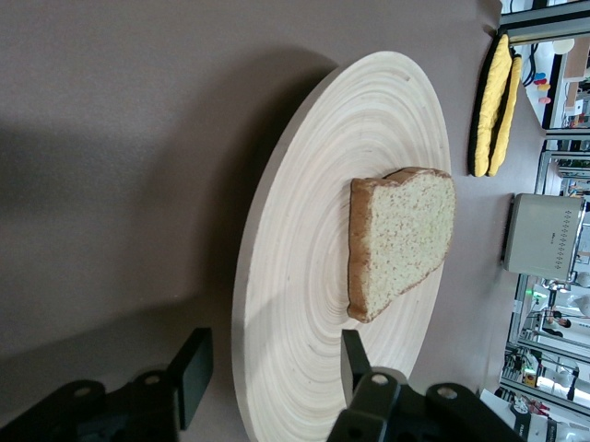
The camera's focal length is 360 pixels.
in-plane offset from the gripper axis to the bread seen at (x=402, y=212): 0.10m right and 0.06m up
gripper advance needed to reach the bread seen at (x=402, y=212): 0.14m
